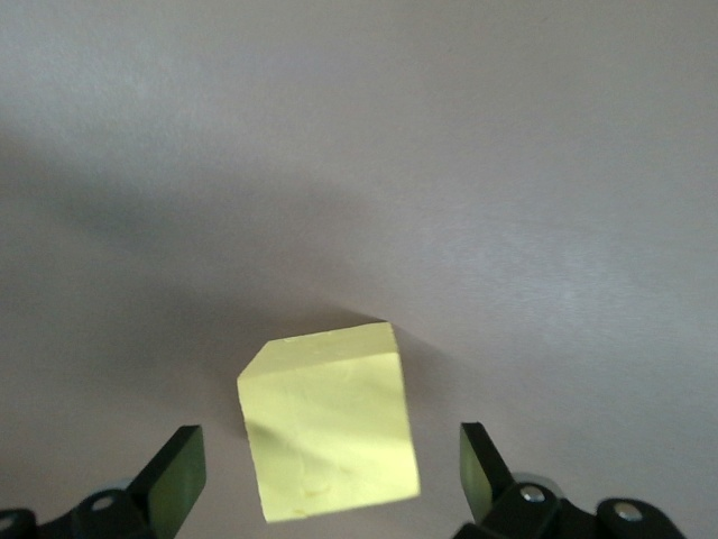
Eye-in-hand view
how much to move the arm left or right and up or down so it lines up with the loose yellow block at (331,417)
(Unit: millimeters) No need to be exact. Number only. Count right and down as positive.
(-1, -4)
